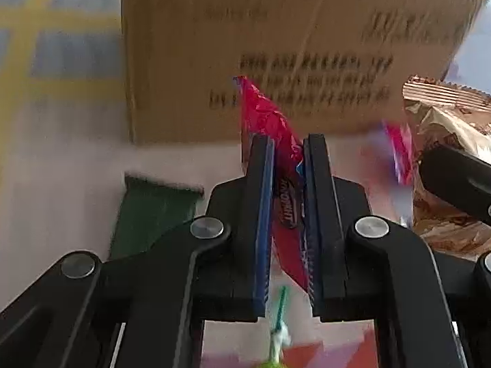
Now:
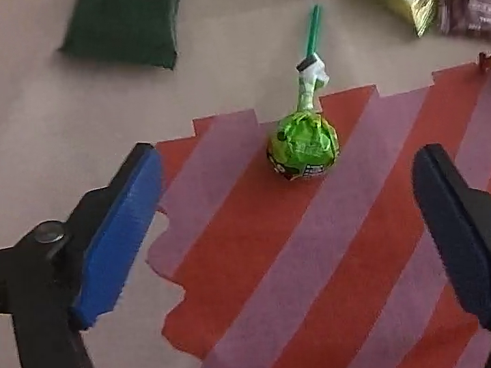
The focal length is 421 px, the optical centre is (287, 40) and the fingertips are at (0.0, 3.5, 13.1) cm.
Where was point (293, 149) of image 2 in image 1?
out of view
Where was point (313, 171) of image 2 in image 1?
out of view
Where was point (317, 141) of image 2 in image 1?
out of view
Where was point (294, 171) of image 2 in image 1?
out of view
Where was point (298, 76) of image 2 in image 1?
[270, 337]
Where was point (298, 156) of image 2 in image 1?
out of view
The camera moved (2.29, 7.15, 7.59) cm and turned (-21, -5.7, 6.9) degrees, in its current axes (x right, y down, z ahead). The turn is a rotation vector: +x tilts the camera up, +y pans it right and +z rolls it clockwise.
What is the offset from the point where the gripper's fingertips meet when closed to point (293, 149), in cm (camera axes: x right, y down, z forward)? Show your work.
Match in image 1: out of view, so can't triangulate
Depth by eye ≈ 13.3 cm
Right of the camera = (x - centre x) × depth / focal length = (293 - 287) × 13.3 / 421 = 0.2 cm
Down from the camera = (y - centre y) × depth / focal length = (149 - 40) × 13.3 / 421 = 3.4 cm
From the fingertips = (right, down, depth) - fingertips = (0.2, 3.4, 13.3) - (0.0, 3.5, 13.1) = (0.2, -0.1, 0.2) cm
Would the fingertips close on that exact spot? yes
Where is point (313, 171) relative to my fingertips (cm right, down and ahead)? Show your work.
Match in image 1: out of view, so can't triangulate
Depth by eye ≈ 13.9 cm
Right of the camera ≈ 0.9 cm
Down from the camera ≈ 4.5 cm
From the fingertips = (right, down, depth) - fingertips = (0.9, 4.5, 13.9) - (0.0, 3.5, 13.1) = (0.9, 1.0, 0.8) cm
Would the fingertips close on that exact spot? maybe
